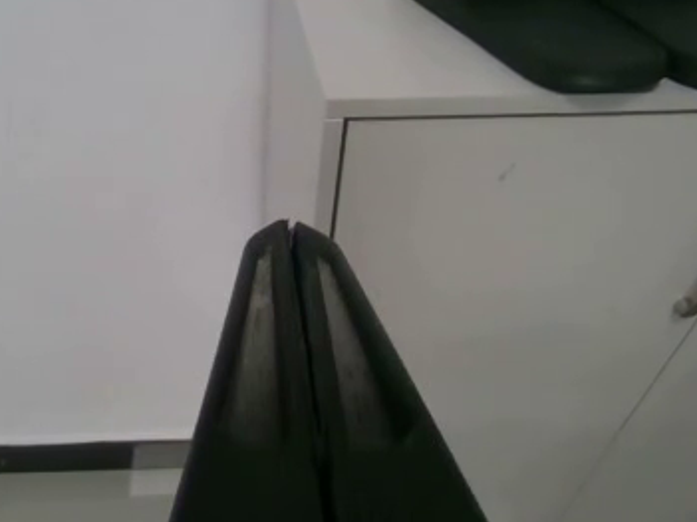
(1) Which sits further from the lens, pixel 390,280 or pixel 145,259?
Solution: pixel 145,259
(2) Can you tell me which is farther away, pixel 344,209 or pixel 441,326?
Solution: pixel 441,326
(3) distance from pixel 441,326 to pixel 390,280? I need it in cm. Roughly is fine.
Solution: 6
